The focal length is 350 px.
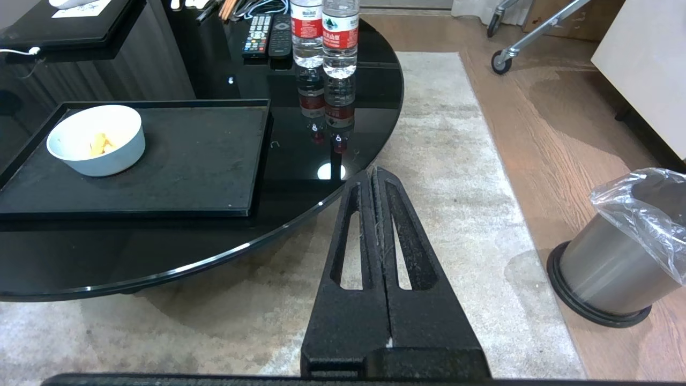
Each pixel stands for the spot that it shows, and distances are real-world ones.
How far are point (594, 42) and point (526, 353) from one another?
1.766 meters

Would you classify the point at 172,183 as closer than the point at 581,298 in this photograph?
Yes

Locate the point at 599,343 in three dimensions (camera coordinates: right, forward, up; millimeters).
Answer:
(587, 781, -342)

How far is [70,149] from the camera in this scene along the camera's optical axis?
49.0 cm

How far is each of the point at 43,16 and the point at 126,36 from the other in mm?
209

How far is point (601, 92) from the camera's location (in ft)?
4.830

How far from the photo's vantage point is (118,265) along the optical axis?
1.290 ft

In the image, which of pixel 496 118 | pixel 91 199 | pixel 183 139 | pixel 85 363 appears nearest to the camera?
pixel 91 199

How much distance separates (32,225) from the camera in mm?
431

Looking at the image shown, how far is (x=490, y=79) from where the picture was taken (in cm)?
152.2

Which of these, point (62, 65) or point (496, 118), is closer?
point (62, 65)

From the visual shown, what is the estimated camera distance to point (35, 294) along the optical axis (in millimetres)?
373

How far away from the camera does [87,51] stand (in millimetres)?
738

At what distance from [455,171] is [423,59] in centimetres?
72.8

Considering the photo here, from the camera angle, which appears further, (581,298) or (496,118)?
(496,118)

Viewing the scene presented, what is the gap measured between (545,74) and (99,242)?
5.821ft

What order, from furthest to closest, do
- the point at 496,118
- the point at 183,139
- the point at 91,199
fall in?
1. the point at 496,118
2. the point at 183,139
3. the point at 91,199

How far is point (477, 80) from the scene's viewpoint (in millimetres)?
1513

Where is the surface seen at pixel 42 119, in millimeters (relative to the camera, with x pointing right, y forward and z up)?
(-508, 577, 127)

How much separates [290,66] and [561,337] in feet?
2.796

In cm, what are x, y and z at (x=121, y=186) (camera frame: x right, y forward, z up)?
(-30.1, 46.6, 1.1)

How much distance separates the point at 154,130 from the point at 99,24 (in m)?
0.444

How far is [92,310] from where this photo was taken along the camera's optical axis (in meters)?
0.825
